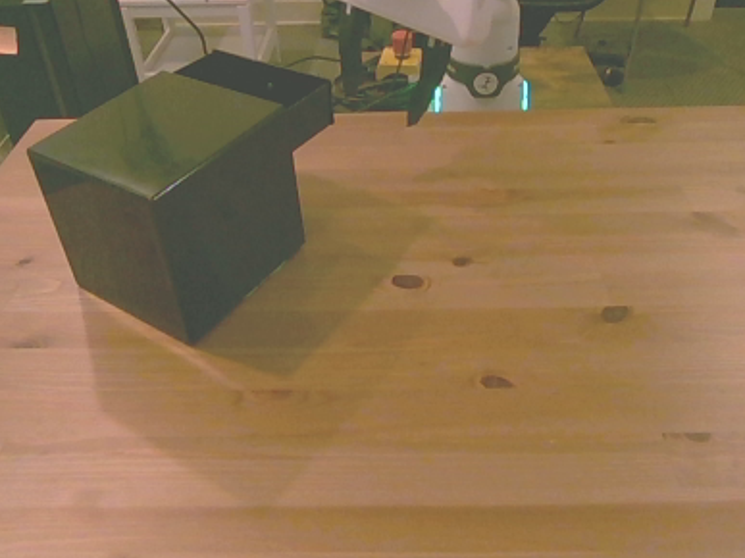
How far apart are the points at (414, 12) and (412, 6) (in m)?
0.006
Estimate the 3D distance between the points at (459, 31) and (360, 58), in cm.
14.8
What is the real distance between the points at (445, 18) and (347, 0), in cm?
12.5
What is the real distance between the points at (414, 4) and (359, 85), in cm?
13.5
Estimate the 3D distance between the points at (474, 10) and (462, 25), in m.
0.017
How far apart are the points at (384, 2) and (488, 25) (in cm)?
10.7
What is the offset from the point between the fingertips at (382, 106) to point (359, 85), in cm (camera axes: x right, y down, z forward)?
-2.4, -2.4, 2.3
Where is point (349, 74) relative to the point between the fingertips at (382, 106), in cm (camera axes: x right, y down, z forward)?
-3.4, -3.5, 0.6
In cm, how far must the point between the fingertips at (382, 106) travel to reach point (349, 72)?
5.0
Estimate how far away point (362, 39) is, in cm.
77.8
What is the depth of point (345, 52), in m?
0.785
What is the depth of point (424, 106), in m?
0.748
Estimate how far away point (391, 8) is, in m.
0.718
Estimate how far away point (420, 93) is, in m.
0.728
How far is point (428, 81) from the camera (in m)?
0.725
